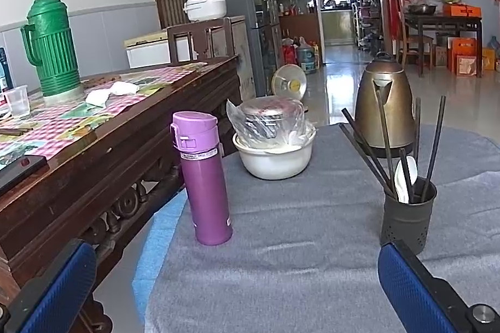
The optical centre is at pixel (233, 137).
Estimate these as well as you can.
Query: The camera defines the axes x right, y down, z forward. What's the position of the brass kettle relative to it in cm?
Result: (33.1, -12.4, 66.9)
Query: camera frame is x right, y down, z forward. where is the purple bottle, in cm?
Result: (-5.1, -0.8, 46.8)
